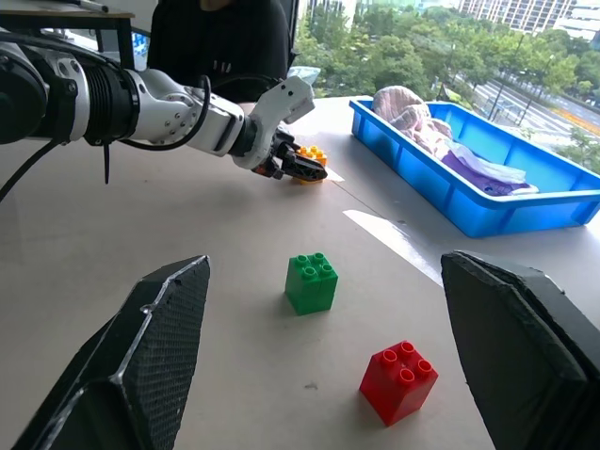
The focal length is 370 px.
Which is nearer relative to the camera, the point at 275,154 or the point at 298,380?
the point at 298,380

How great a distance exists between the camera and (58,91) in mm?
256

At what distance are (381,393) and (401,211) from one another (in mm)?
274

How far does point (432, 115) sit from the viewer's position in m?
0.71

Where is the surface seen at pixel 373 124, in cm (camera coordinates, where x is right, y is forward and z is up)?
(12.2, 61.8, 16.7)

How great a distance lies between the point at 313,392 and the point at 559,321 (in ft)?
0.69

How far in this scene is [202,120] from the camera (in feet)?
1.18

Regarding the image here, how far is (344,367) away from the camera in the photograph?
267 mm

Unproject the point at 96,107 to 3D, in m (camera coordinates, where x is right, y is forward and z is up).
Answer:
(-0.158, 0.284, 0.091)

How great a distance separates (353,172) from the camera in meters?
0.55

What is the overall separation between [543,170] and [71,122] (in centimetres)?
64.6

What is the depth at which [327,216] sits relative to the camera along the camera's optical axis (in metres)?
0.44

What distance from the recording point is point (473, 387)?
8.2 cm

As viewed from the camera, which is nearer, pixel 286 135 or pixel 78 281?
pixel 78 281

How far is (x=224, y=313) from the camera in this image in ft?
0.97

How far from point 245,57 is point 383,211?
631 millimetres

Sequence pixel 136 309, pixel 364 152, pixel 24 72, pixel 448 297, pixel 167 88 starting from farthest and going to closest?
1. pixel 364 152
2. pixel 167 88
3. pixel 24 72
4. pixel 448 297
5. pixel 136 309

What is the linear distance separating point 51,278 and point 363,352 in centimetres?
25.9

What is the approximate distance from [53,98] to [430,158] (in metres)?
0.41

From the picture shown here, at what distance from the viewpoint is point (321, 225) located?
0.42 m

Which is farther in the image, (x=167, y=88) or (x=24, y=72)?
(x=167, y=88)

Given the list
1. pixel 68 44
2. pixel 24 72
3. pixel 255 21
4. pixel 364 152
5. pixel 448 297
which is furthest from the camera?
pixel 255 21

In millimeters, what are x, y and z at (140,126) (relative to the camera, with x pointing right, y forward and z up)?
(-141, 324, 87)
